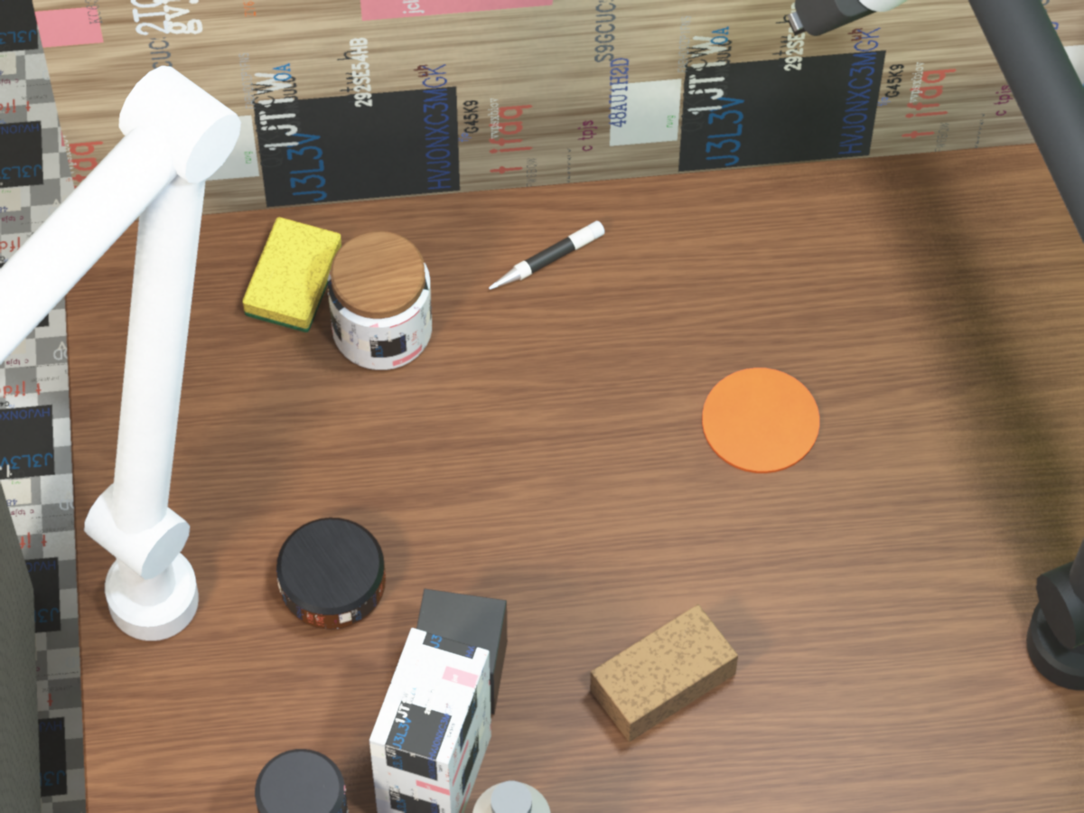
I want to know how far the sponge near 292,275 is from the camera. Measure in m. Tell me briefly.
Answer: I'd say 2.79 m.
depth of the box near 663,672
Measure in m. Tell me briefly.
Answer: Close to 2.61 m.
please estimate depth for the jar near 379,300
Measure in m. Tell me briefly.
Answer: Roughly 2.70 m from the viewpoint.
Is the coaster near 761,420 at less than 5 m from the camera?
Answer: yep
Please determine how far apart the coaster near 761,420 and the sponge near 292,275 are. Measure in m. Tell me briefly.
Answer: That's roughly 0.40 m.
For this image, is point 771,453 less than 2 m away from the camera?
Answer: nope
